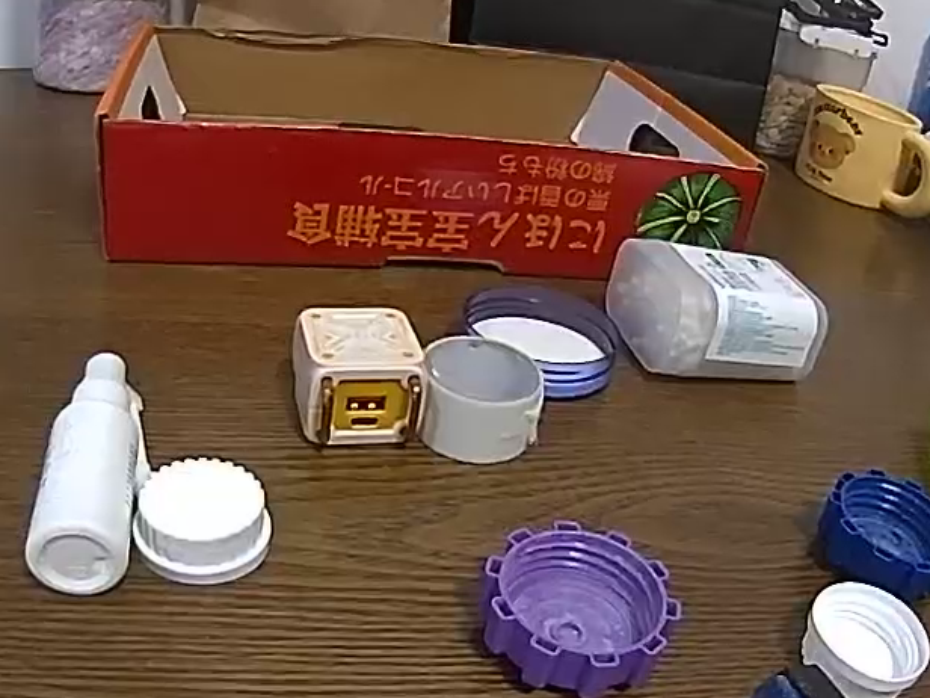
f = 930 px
Say the red cardboard box near (236, 150) is blown leftward. Does it drift toward the edge or the middle of the image?
A: the middle
B: the edge
B
Of the white ridged cap near (203, 525) or the purple-rimmed lid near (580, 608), which one would someone be wrong to call the one on the right in this photo?
A: the purple-rimmed lid
B: the white ridged cap
B
If the purple-rimmed lid were moved halfway toward the white ridged cap near (203, 525), would it then be right of the white ridged cap near (203, 525) in the camera's view?
A: no
B: yes
B
